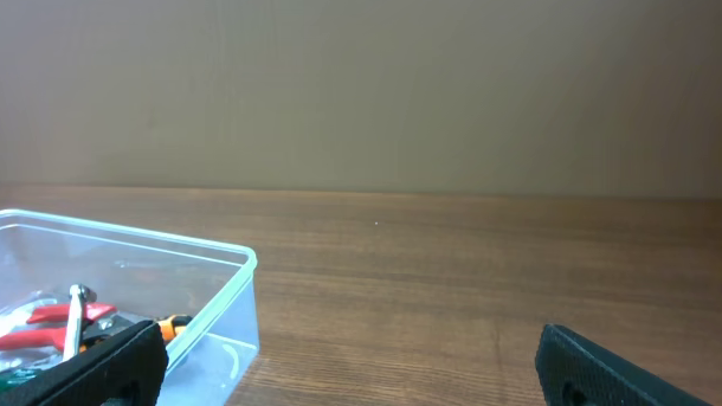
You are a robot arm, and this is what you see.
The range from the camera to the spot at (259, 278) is 434 mm.
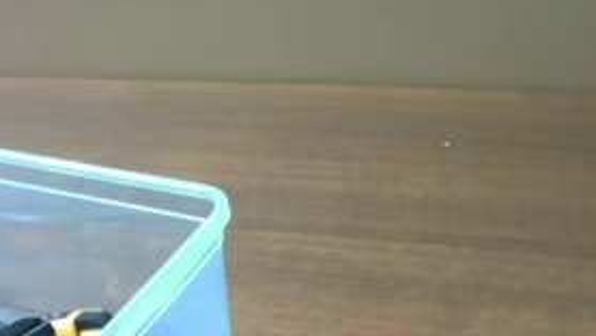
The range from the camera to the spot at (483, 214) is 449 mm.
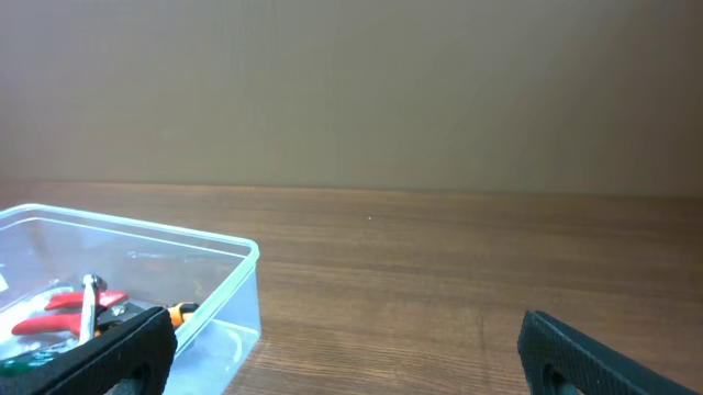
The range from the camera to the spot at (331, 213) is 564 mm.
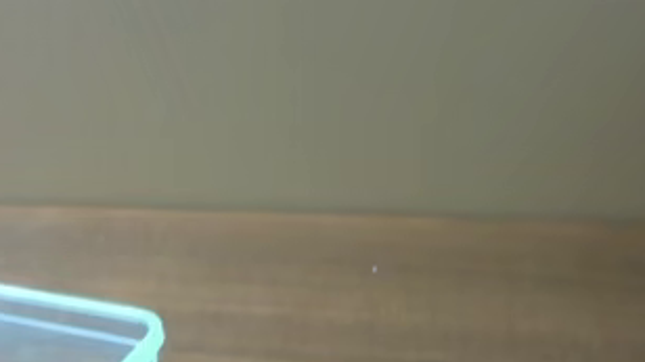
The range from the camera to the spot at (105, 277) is 546 mm.
